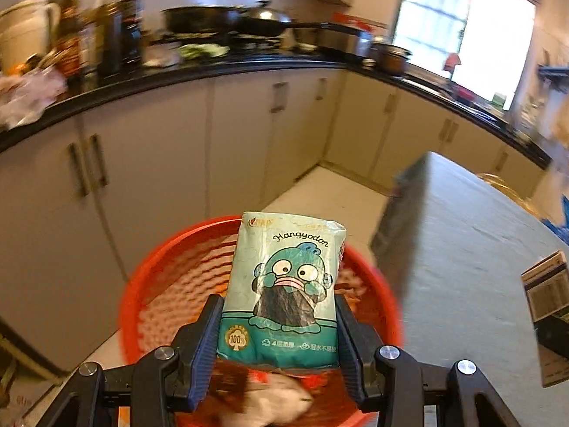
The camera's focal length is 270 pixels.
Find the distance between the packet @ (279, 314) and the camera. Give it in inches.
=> I'd estimate 3.9 in.
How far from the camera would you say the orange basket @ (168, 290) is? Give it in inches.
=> That's 8.5 in.
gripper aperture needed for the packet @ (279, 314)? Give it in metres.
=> Looks like 0.045 m.
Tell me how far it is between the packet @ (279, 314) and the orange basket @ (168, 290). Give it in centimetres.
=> approx 15.1 cm
